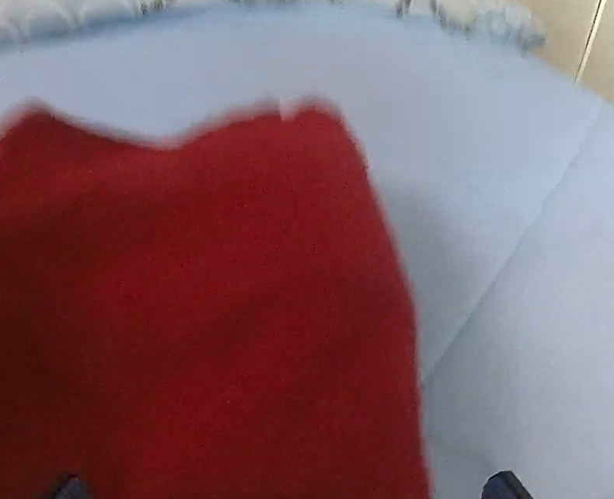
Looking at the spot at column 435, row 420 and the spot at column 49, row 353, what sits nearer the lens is the spot at column 49, row 353.
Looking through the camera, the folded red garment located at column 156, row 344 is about 14.1 cm away.
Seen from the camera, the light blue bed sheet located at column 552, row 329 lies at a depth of 26.2 cm.
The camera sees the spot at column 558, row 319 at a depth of 26.9 cm.
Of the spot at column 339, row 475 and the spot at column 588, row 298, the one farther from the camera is the spot at column 588, row 298.
